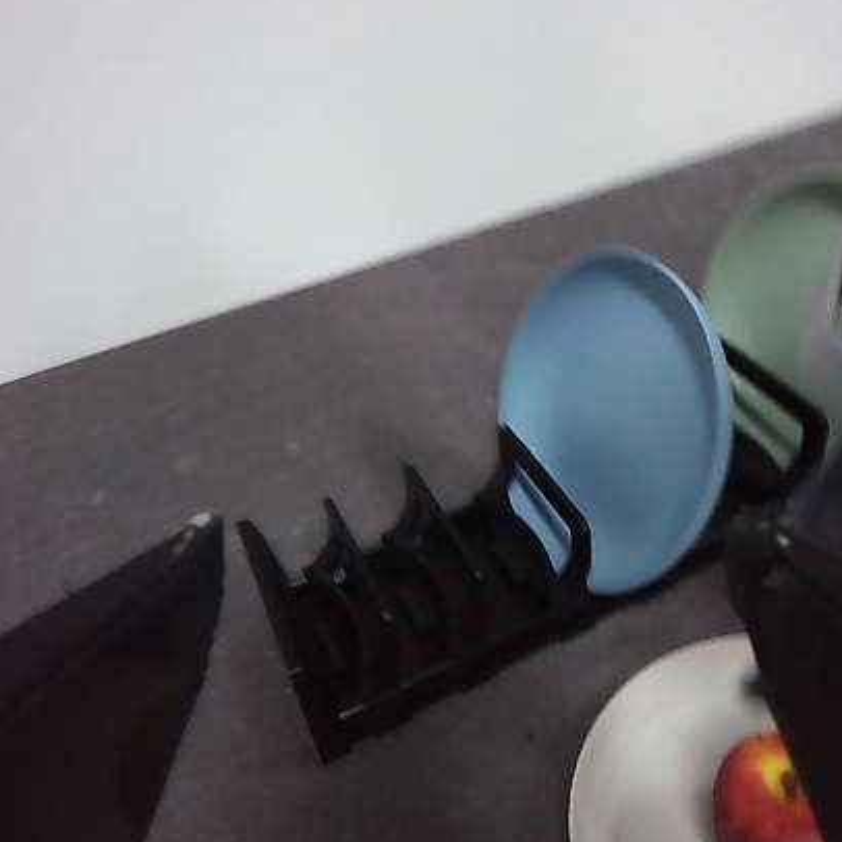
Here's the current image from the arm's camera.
In the photo, does the apple lie right or left of the plate @ (616, 378)?
[A] left [B] right
Answer: [B]
is the plate @ (616, 378) down or up from the apple in the frame
[A] up [B] down
Answer: [A]
